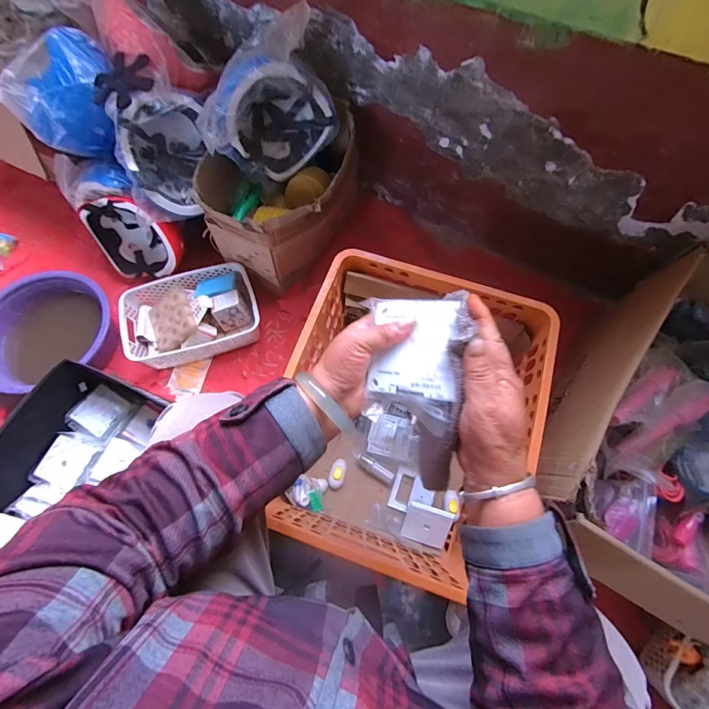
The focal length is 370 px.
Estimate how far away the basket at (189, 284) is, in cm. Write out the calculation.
Endpoints: (119, 335), (256, 299)
Actual span ≈ 33.3 cm
Span in the image = √((256 - 119)² + (335 - 299)²) = 142 px
Distance = focal length · actual span / span in the image = 370 · 33.3 / 142 = 86.8 cm
